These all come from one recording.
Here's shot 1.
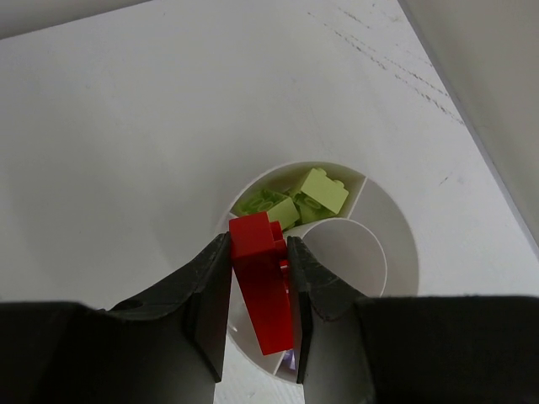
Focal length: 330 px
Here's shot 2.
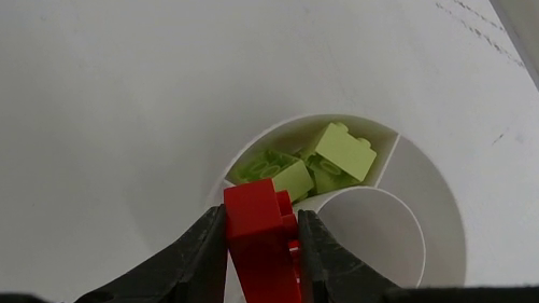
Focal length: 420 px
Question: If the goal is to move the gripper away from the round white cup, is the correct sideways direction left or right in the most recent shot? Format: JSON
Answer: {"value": "left"}

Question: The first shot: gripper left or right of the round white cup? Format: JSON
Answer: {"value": "left"}

